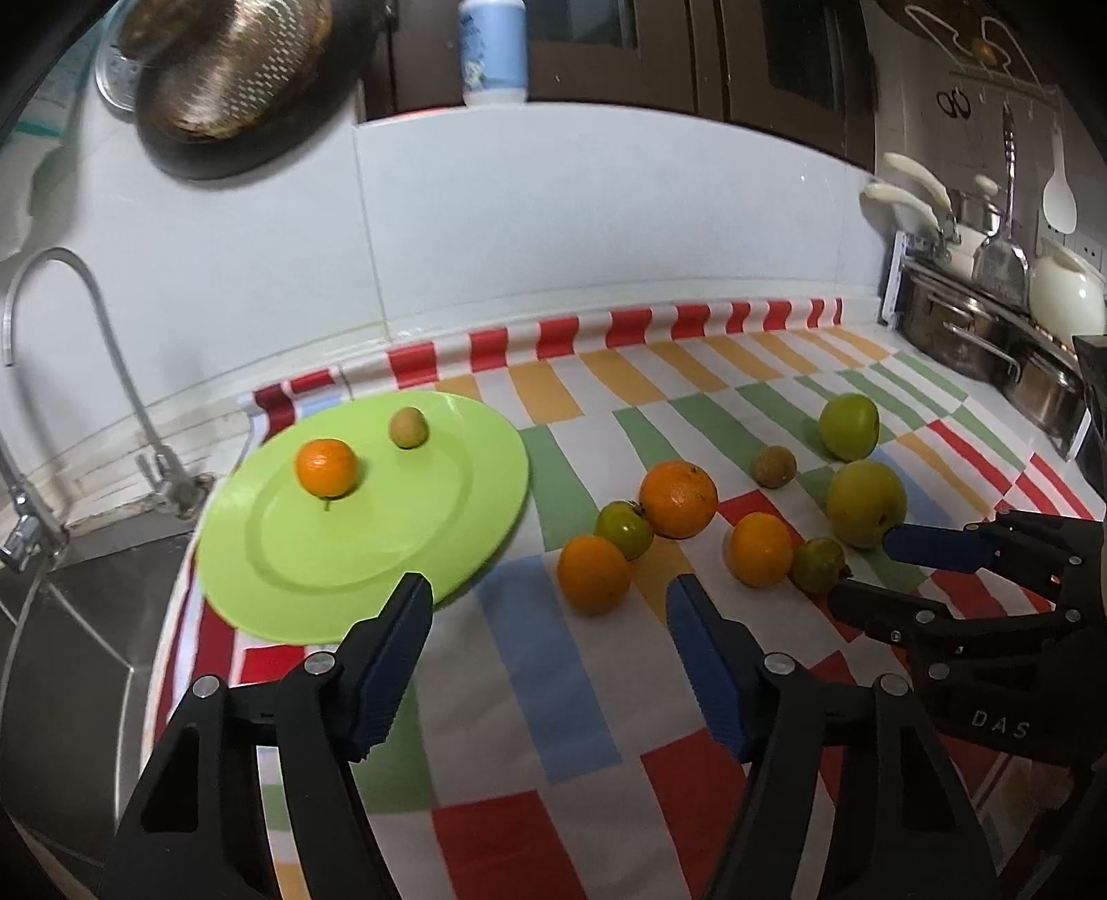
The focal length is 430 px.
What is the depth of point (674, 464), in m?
0.21
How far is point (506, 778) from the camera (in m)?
0.13
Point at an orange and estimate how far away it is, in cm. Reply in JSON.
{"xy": [678, 495], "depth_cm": 19.7}
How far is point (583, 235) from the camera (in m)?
0.35
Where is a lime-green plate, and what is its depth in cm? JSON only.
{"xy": [294, 567], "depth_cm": 20.2}
